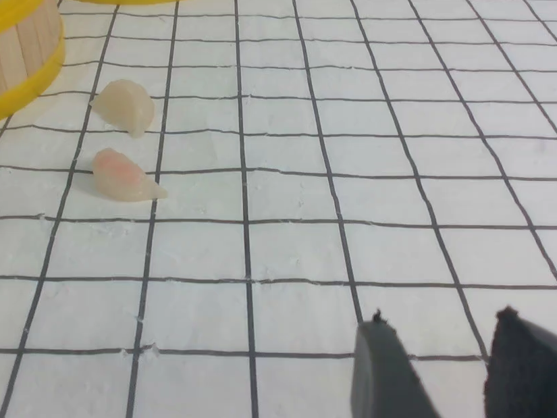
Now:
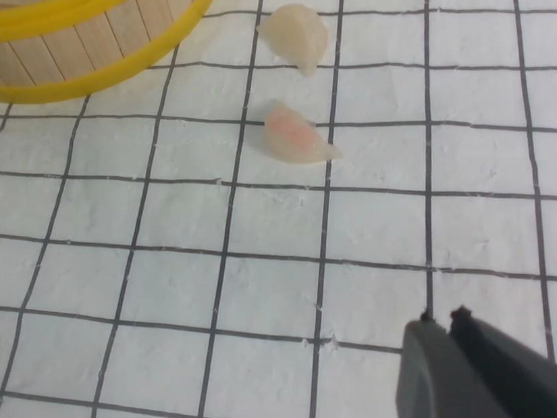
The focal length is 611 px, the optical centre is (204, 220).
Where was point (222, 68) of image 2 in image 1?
[54, 131]
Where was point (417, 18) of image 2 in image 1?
[232, 101]
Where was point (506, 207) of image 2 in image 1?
[314, 230]
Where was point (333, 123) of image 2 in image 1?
[159, 172]
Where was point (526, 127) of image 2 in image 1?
[327, 174]
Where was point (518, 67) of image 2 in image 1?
[317, 134]
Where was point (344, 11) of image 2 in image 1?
[170, 96]
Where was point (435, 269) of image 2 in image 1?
[254, 281]
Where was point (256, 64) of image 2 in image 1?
[88, 129]
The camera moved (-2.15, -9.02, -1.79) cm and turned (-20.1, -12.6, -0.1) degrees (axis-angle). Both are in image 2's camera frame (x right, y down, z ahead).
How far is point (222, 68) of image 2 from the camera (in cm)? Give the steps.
Match in image 1: (54, 131)
Lens distortion: small
Without the rotation = (54, 131) rotated by (20.1, 12.6, 0.1) degrees = (183, -104)
Parallax in y = -104 − 68 = -172 px
Pixels from centre = -104 − 220 = -324 px
Depth = (focal length × move down − pixels from centre × move ahead) ÷ parallax = (611 × (-9.02) − (-324) × (-1.79)) ÷ (-172) = (-5511.22 − 579.96) ÷ (-172) = -6091.18 ÷ (-172) = 35.4 cm
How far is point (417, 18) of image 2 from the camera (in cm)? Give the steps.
Match in image 1: (232, 101)
Lens distortion: small
Without the rotation = (232, 101) rotated by (20.1, 12.6, 0.1) degrees = (387, -160)
Parallax in y = -160 − 18 = -178 px
Pixels from centre = -160 − 220 = -380 px
Depth = (focal length × move down − pixels from centre × move ahead) ÷ parallax = (611 × (-9.02) − (-380) × (-1.79)) ÷ (-178) = (-5511.22 − 680.2) ÷ (-178) = -6191.42 ÷ (-178) = 34.8 cm
